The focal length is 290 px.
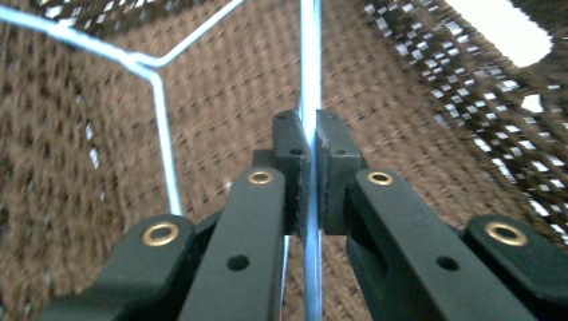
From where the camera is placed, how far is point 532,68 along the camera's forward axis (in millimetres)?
161

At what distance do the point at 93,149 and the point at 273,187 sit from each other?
18.4 centimetres

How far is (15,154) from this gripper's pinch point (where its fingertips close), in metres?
0.12

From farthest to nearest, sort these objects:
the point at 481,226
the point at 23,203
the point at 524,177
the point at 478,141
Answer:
the point at 478,141, the point at 524,177, the point at 23,203, the point at 481,226

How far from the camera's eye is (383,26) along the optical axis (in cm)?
24.9

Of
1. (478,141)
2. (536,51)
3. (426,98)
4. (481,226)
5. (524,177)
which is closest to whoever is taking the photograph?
(481,226)

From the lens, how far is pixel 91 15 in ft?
0.77

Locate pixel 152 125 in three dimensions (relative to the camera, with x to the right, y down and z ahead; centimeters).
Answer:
(-9.8, -2.6, 21.5)

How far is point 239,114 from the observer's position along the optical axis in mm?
220

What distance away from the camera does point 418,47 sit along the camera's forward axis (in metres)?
0.22

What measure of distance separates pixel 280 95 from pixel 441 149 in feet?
0.42

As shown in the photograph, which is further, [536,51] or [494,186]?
[494,186]

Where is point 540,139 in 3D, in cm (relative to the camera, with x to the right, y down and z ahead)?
(15.1, -1.2, 17.0)

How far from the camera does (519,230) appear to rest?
62 millimetres

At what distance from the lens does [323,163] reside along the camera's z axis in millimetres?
90

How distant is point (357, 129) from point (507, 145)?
98 millimetres

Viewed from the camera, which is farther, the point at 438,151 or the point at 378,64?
the point at 378,64

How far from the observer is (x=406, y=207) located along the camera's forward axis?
6.8 centimetres

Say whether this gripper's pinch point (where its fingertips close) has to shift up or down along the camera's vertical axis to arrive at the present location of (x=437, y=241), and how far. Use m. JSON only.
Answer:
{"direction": "down", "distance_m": 0.021}

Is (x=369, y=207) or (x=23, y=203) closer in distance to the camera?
(x=369, y=207)

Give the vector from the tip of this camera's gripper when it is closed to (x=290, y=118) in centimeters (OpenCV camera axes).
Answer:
(-0.2, -1.2, 0.7)

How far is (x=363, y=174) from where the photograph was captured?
0.08m

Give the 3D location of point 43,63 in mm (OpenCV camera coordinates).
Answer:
(-151, -61, 182)

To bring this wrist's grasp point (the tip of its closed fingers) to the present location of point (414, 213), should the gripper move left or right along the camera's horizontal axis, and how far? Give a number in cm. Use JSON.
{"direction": "right", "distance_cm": 2.5}

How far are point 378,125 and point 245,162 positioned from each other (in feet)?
0.34

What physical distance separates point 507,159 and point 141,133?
0.26 meters

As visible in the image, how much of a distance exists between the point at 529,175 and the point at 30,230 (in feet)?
0.88
